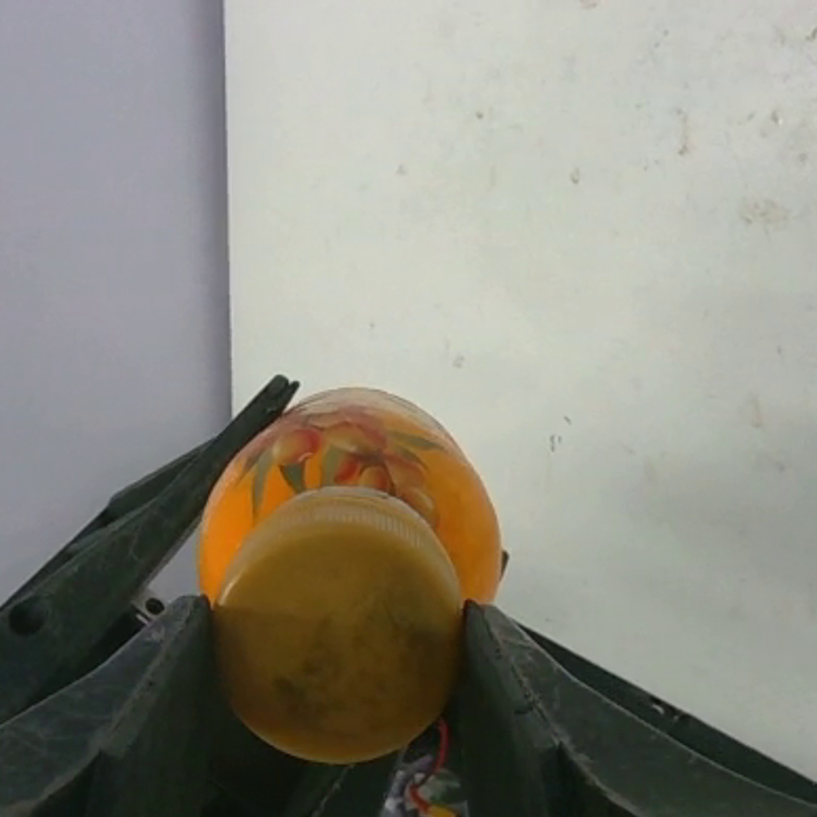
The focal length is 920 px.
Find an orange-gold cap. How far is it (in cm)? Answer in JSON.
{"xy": [337, 607], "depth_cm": 13.5}
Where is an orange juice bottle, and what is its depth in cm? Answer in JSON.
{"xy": [350, 544], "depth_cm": 13.4}
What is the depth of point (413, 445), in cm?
17.6
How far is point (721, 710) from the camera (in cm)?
41.4
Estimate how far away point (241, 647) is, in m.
0.14
